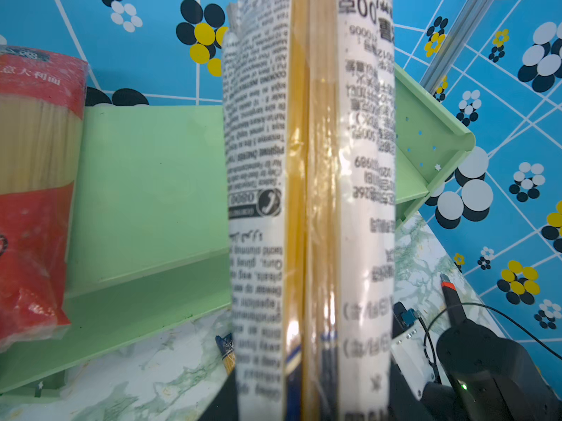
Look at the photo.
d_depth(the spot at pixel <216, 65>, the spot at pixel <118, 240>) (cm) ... 26
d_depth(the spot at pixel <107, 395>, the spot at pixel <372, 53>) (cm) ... 31
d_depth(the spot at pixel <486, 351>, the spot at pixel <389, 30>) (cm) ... 13
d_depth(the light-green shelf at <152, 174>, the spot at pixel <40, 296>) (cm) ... 9
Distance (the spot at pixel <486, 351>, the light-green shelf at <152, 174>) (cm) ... 34
